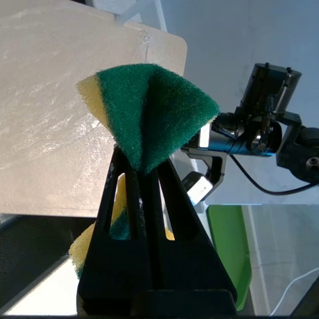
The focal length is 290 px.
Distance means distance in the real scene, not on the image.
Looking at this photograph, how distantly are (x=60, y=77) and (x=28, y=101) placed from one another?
0.175 ft

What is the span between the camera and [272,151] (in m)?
0.426

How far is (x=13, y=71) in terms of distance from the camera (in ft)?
1.058

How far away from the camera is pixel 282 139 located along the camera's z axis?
16.55 inches

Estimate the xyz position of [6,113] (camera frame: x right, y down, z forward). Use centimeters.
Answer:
(-18.0, -5.5, 31.6)

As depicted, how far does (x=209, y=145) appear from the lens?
1.311 feet

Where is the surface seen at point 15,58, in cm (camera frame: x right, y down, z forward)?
(-17.3, -12.2, 32.4)

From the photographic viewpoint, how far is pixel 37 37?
1.116 feet

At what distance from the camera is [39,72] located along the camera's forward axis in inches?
13.47

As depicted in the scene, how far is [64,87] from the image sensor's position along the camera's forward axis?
36.1 centimetres

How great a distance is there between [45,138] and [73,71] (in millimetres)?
98

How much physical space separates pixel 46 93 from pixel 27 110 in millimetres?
34

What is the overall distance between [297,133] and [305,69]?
29.5cm

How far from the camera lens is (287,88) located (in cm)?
40.7
